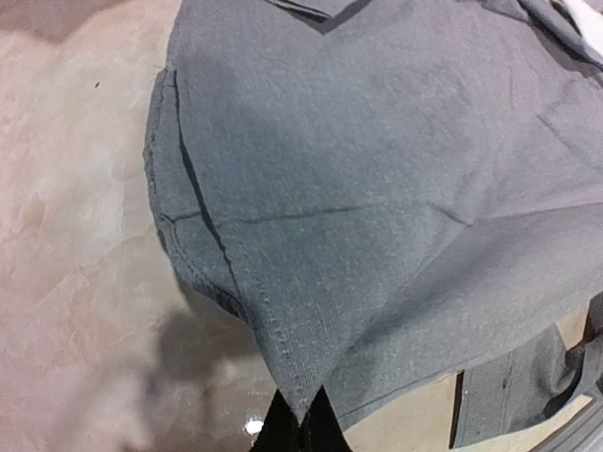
range the surface at (520, 440) to the surface at (523, 175) = 0.233 meters
range the surface at (404, 80) to the surface at (424, 400) = 0.218 meters
range the surface at (548, 329) to the surface at (402, 339) = 0.156 meters
depth of the surface at (523, 175) = 0.213 meters
measured depth of the surface at (301, 154) = 0.177 meters
